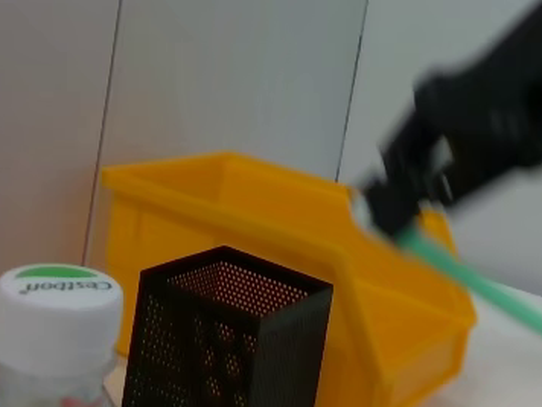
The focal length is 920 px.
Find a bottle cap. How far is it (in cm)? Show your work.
Location: (55, 314)
Endpoints: (51, 375), (59, 265)
Size in pixels = √((59 - 51)² + (375 - 265)²) = 110 px
Actual size ≈ 2.8 cm
Depth = focal length × actual size / size in pixels = 920 × 2.8 / 110 = 23.4 cm
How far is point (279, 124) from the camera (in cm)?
85.3
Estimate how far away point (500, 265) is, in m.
0.936
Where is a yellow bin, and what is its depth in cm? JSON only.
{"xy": [399, 326], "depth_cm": 61.2}
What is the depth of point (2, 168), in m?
0.551
